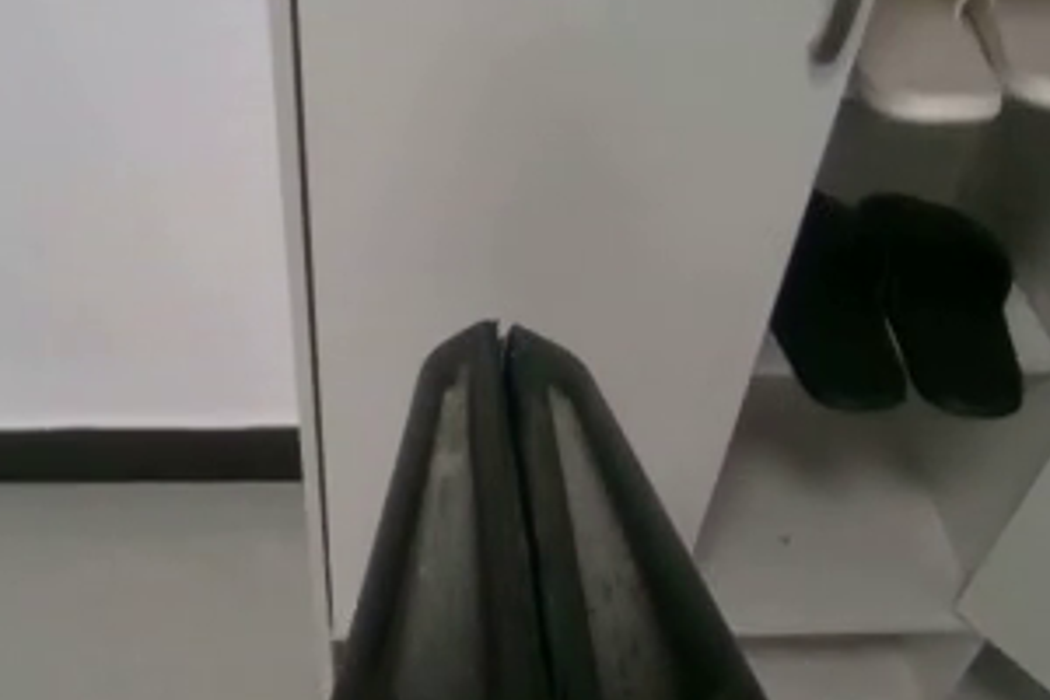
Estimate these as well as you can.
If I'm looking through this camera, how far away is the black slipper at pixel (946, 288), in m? 0.714 meters
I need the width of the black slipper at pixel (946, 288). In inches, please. 3.1 inches
